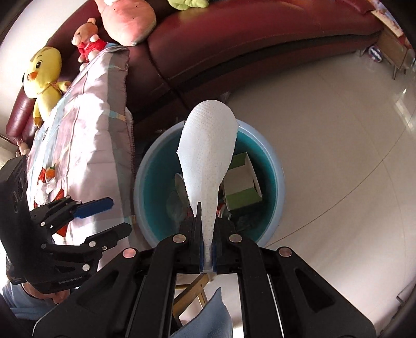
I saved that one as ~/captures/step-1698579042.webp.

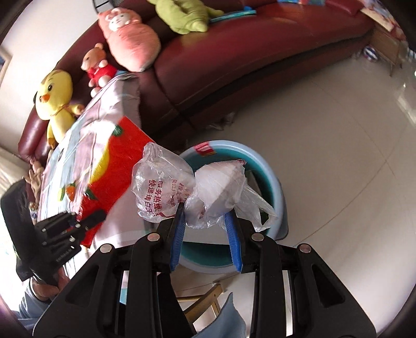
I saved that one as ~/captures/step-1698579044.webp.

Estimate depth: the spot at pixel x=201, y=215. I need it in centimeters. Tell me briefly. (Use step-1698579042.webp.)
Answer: Approximately 10.0 centimeters.
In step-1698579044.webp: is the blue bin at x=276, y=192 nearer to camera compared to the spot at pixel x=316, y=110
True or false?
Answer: True.
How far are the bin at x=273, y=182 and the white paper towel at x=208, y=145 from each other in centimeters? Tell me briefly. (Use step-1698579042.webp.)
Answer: 13.1 centimeters or so.
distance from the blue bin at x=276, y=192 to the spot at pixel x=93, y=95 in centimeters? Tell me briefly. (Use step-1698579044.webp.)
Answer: Estimated: 97.5 centimeters.
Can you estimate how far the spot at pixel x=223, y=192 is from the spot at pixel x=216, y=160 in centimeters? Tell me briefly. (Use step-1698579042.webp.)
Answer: My estimate is 17.0 centimeters.
